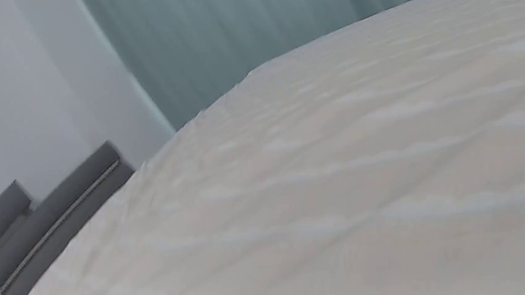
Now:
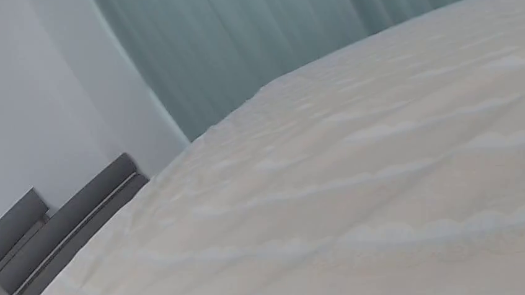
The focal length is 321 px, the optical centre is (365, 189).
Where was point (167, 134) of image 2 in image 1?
[151, 121]
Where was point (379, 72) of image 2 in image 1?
[383, 56]
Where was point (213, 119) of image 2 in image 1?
[200, 105]
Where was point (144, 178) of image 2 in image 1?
[128, 167]
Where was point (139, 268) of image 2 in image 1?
[146, 256]
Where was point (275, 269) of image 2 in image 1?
[312, 246]
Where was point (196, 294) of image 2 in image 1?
[222, 277]
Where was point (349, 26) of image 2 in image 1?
[339, 13]
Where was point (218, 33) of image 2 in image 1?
[204, 18]
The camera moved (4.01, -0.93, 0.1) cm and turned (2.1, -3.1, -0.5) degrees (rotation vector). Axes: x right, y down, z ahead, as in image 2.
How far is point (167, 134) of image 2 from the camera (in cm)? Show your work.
Same point in image 1: (151, 121)
Lens distortion: too large to triangulate
Depth by eye ≈ 216.3 cm
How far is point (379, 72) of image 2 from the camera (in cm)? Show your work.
Same point in image 1: (383, 56)
Lens distortion: too large to triangulate
Depth by eye ≈ 56.2 cm
